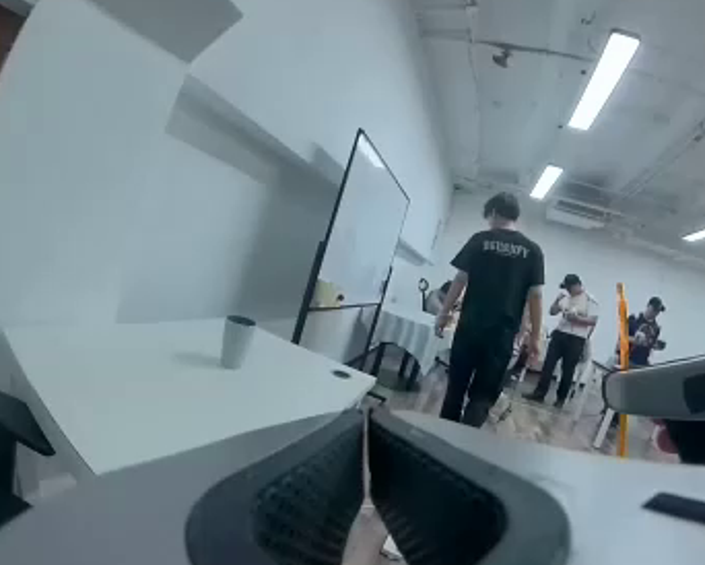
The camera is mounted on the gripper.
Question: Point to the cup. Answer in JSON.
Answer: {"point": [238, 337]}

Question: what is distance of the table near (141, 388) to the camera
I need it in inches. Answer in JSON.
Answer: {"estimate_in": 20.3}

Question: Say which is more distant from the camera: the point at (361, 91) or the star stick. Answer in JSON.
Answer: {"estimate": null}

